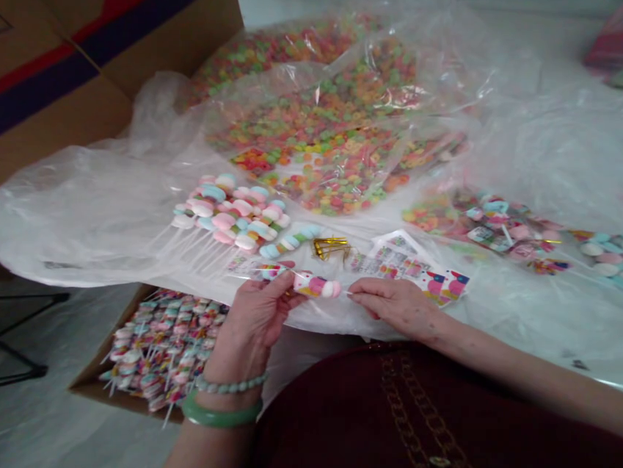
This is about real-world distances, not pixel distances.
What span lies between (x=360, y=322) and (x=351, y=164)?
0.335 meters

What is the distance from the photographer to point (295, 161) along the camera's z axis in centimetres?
44.5

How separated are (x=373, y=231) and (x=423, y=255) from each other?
0.289ft

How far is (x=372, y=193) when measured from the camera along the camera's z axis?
15.19 inches

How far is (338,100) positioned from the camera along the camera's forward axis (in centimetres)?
43.3

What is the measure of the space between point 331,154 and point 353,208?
15.8cm

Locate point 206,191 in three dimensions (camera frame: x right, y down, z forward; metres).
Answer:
(-0.146, -0.079, 0.338)

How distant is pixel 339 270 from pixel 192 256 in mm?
226

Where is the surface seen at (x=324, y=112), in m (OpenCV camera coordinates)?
(0.025, -0.301, 0.442)

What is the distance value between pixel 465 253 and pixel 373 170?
0.231m

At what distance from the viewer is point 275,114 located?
0.446 metres

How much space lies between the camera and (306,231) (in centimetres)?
36.7

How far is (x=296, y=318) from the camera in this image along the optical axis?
0.315 metres

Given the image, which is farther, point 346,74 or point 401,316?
point 346,74

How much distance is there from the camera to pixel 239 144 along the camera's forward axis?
432 mm

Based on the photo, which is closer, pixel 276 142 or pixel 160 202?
pixel 160 202

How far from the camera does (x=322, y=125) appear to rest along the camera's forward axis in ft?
1.469

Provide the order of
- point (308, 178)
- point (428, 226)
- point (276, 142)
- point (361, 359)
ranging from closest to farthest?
1. point (361, 359)
2. point (428, 226)
3. point (308, 178)
4. point (276, 142)

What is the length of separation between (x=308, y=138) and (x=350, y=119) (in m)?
0.095

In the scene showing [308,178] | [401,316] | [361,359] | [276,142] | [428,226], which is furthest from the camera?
[276,142]

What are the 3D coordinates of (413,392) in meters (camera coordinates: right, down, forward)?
(0.089, 0.184, 0.201)

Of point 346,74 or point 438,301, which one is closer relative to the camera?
point 438,301

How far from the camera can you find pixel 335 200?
14.99 inches
